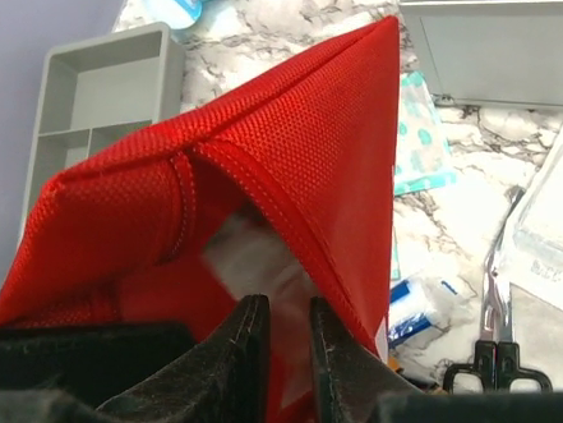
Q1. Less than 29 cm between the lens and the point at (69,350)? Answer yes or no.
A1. Yes.

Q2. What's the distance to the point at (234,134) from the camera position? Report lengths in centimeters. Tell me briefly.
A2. The point at (234,134) lies at roughly 10.4 cm from the camera.

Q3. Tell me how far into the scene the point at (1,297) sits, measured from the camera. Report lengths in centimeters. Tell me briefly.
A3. Seen from the camera, the point at (1,297) lies at a depth of 11.1 cm.

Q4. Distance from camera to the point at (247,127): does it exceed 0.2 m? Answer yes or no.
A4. No.

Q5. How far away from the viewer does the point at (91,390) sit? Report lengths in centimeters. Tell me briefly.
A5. The distance between the lens and the point at (91,390) is 12.7 cm.

